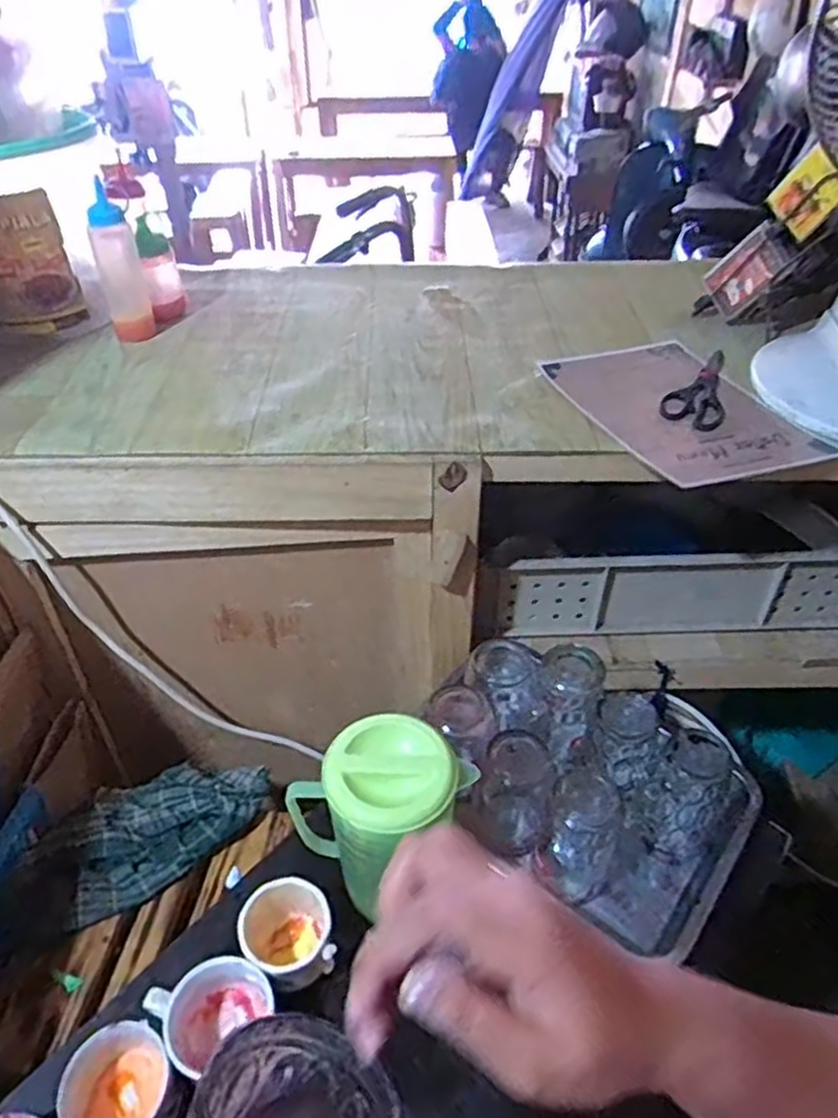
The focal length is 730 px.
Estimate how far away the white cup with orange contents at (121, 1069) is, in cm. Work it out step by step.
Opposite edges: (60, 1078), (174, 1078)
Real size ≈ 8.8 cm
Size in pixels = 174 - 60 = 114 px
Distance = focal length * real size / size in pixels = 730 * 8.8 / 114 = 56.4 cm
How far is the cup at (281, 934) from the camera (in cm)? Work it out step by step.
Opposite edges: (288, 876), (288, 992)
Real size ≈ 10.3 cm
Size in pixels = 992 - 876 = 116 px
Distance = focal length * real size / size in pixels = 730 * 10.3 / 116 = 64.8 cm
